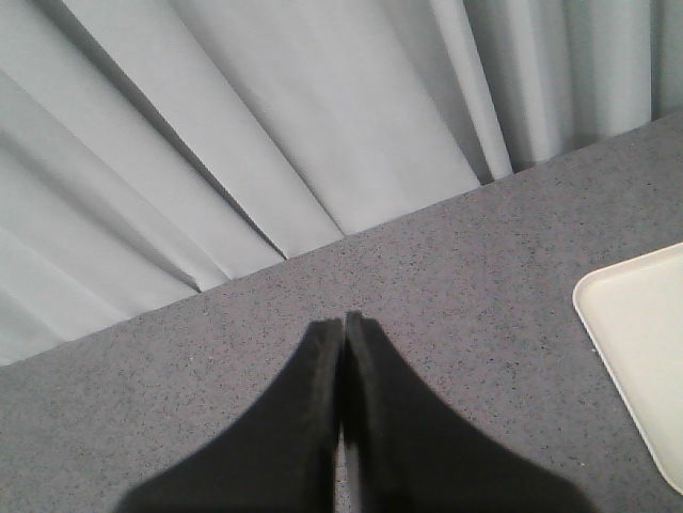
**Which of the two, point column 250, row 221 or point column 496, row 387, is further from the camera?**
point column 250, row 221

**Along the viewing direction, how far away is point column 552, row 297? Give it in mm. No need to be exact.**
534

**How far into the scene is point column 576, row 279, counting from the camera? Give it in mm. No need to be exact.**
537

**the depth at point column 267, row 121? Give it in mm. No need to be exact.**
596

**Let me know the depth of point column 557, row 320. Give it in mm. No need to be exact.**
517

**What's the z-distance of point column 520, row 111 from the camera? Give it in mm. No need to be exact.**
635

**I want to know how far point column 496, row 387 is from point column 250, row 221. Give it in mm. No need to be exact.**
357

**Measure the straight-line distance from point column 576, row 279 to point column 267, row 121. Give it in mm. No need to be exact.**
373

